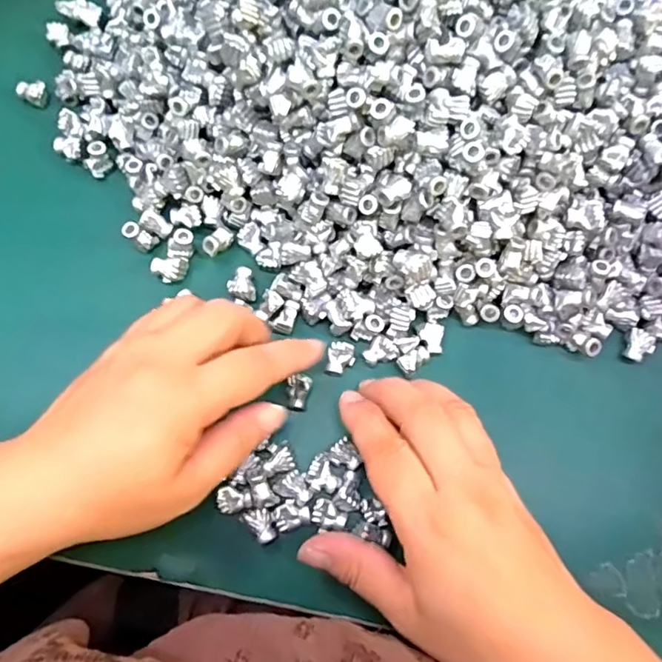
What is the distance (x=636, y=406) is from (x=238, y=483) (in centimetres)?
21.1

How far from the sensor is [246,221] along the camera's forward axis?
30.0 centimetres

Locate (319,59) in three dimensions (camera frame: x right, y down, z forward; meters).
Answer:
(-0.006, -0.132, 0.263)

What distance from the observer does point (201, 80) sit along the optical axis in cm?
29.0

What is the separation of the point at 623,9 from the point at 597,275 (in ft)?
0.47

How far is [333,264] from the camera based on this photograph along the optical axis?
0.944ft

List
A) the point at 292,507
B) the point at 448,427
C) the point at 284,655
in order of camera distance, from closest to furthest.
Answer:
1. the point at 284,655
2. the point at 448,427
3. the point at 292,507

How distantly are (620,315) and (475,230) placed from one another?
98 millimetres

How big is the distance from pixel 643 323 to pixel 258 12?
10.09 inches

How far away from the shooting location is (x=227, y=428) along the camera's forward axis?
0.773 ft

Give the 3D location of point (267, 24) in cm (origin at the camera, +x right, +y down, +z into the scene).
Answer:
(-3.2, -15.5, 27.4)

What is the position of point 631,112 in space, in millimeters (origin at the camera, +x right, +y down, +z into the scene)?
(149, -108, 268)

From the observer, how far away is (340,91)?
0.27 m

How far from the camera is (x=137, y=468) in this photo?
0.21 m

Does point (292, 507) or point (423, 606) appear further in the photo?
point (292, 507)

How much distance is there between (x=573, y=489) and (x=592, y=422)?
0.04 m

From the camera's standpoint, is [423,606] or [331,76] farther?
[331,76]

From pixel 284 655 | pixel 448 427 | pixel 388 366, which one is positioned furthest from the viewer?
pixel 388 366

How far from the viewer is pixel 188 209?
0.30 meters

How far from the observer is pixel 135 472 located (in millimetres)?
209

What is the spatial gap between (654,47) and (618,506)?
0.23 m

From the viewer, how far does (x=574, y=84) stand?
0.27 meters

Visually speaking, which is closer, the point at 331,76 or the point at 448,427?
the point at 448,427
